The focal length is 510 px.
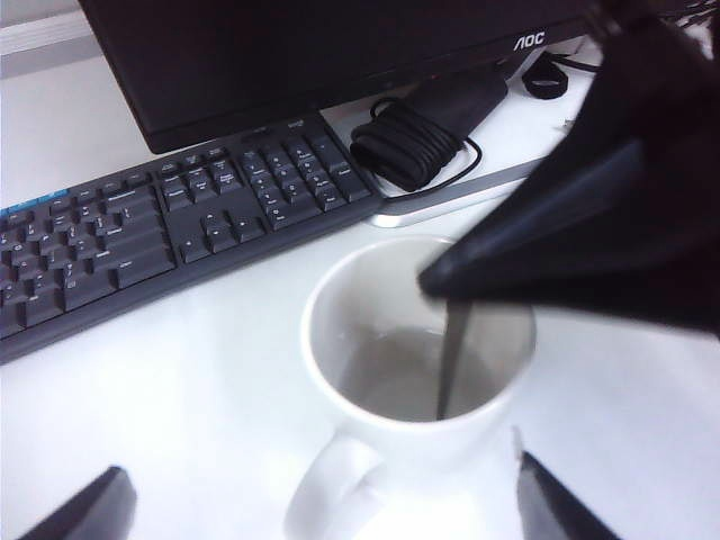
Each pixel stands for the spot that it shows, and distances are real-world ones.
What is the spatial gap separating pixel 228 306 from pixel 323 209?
0.095 m

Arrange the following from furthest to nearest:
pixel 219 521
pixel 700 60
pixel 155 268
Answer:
pixel 155 268 → pixel 219 521 → pixel 700 60

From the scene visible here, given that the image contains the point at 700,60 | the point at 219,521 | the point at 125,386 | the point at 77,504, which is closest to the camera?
the point at 77,504

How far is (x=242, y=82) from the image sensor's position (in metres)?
0.312

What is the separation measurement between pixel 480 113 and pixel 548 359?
237 mm

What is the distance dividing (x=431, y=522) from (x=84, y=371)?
8.94 inches

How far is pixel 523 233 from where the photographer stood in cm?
14.0

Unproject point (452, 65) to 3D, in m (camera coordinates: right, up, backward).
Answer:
(0.059, 0.145, -0.362)

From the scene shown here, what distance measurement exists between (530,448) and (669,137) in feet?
0.630

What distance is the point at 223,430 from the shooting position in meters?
0.290

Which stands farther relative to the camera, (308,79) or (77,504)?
(308,79)

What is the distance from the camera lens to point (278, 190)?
1.246ft

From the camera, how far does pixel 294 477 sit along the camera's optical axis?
27.1cm

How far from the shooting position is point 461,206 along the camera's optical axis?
39.6 cm

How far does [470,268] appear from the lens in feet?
0.467

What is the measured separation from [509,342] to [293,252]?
217 mm

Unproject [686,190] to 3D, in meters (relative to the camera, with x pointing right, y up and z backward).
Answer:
(0.067, 0.017, -0.108)

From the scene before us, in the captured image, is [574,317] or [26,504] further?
[574,317]

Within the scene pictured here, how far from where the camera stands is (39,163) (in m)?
0.466

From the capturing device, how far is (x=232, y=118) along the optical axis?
0.327 m

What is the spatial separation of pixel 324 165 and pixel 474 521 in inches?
10.47

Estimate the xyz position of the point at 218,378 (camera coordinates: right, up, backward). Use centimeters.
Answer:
(-9.2, -6.5, -31.2)
